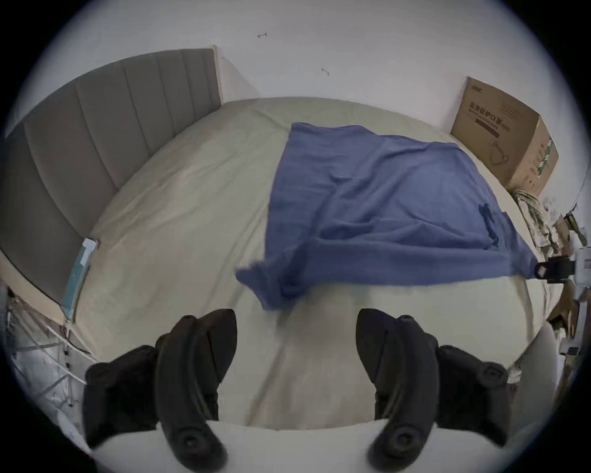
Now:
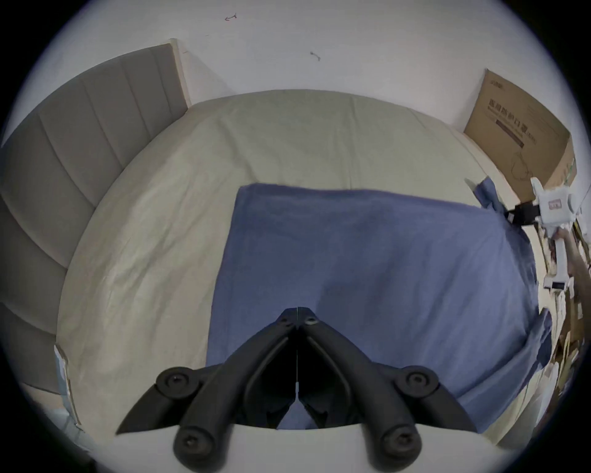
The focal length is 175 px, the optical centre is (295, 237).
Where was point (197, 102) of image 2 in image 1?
[228, 101]
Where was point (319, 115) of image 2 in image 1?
[327, 112]
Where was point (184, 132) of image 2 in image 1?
[228, 115]
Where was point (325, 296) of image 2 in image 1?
[334, 168]
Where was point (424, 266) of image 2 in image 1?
[390, 170]
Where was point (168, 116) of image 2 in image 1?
[208, 106]
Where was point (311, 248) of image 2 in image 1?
[325, 155]
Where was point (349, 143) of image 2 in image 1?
[346, 125]
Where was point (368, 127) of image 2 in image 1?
[360, 119]
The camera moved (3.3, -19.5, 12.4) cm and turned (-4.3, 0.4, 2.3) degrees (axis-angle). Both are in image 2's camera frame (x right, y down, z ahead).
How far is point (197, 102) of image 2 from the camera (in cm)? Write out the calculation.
Match in image 1: (228, 101)
Lens distortion: too large to triangulate
Depth ~ 58.1 cm
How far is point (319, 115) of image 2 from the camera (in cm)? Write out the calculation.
Match in image 1: (327, 112)
Lens distortion: too large to triangulate
Depth ~ 37.0 cm
